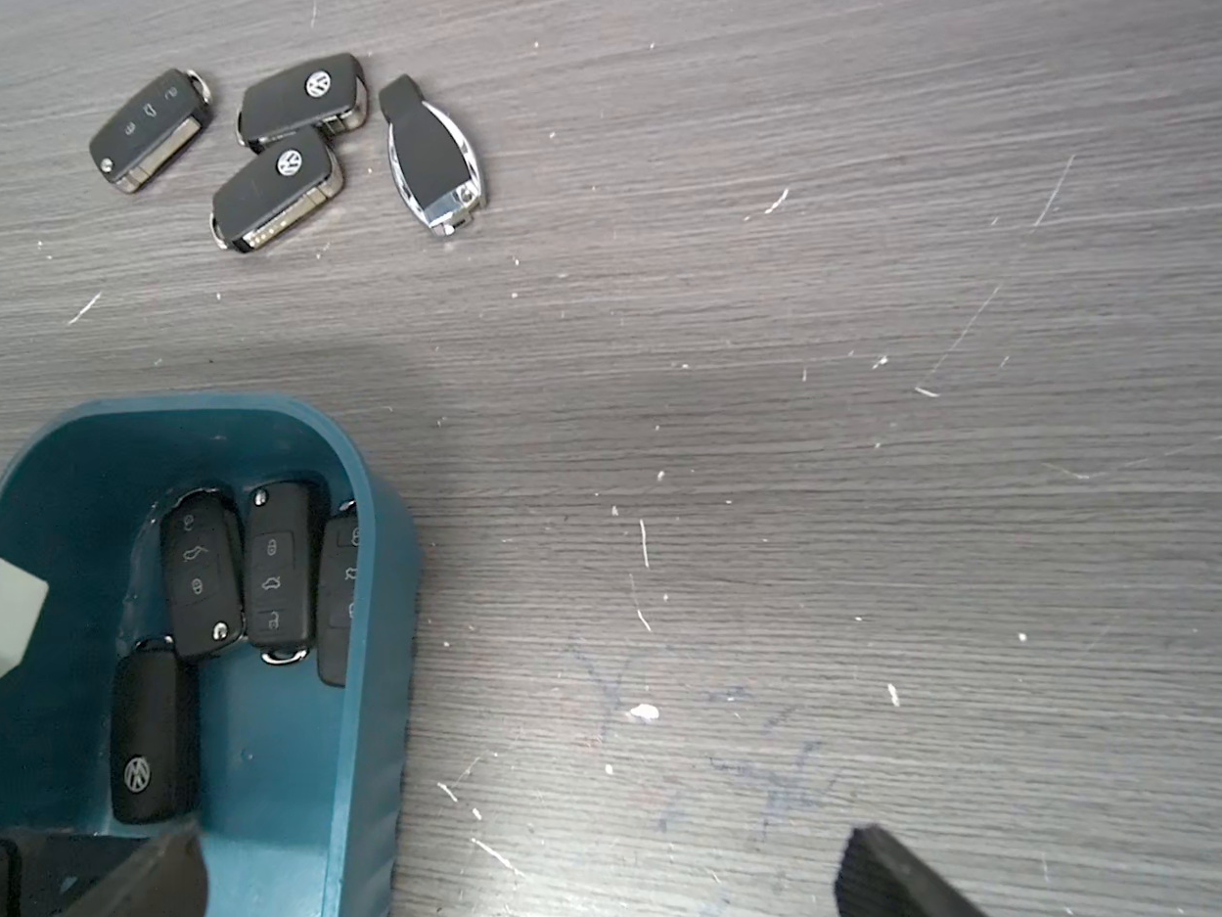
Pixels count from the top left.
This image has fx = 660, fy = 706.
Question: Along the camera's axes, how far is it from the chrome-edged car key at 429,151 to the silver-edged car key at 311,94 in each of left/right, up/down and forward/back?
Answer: Left by 6.0 centimetres, up by 3.6 centimetres, forward by 2.3 centimetres

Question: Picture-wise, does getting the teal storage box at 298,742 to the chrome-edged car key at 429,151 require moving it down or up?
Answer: Up

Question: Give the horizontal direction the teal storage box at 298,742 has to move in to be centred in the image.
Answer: Right

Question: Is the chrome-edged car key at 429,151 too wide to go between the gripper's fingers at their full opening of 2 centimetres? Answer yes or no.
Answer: Yes

